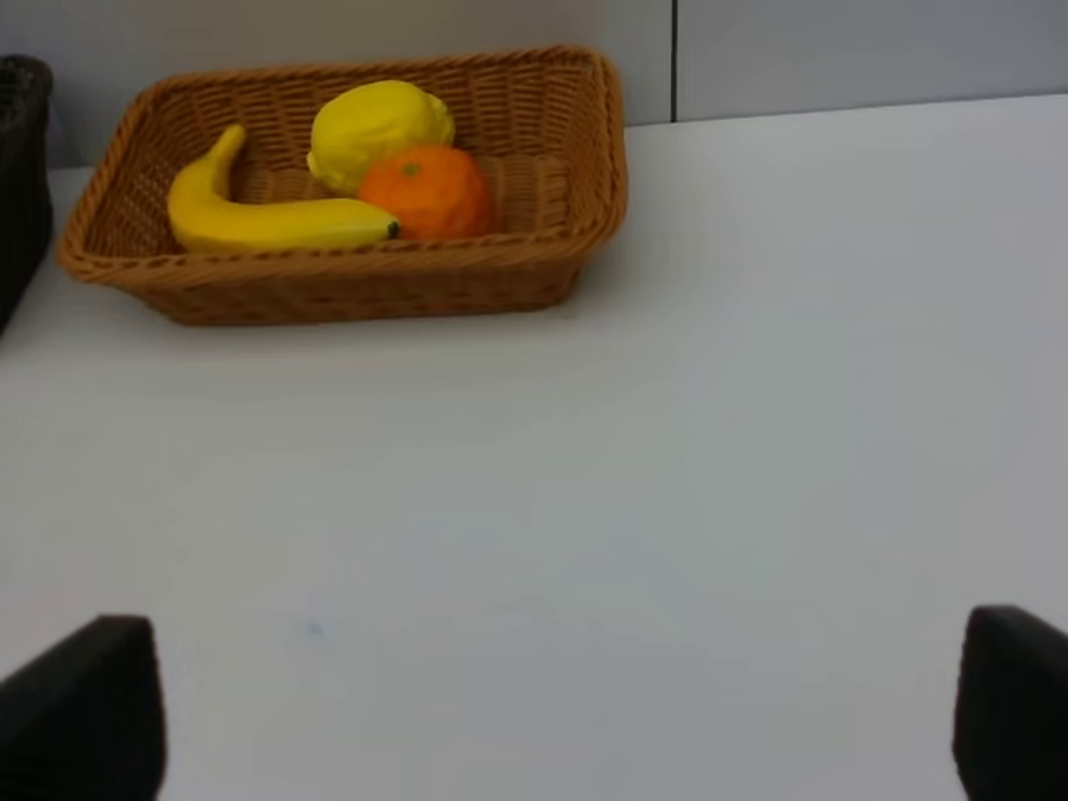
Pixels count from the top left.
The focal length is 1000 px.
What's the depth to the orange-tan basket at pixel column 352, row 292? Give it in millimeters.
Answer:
Approximately 537 mm.
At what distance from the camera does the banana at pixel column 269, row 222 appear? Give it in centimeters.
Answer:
54.0 cm from the camera.
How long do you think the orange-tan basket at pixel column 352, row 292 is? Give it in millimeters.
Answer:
That's around 299 mm.
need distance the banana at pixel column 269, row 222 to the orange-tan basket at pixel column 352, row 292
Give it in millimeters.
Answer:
Estimated: 59 mm.
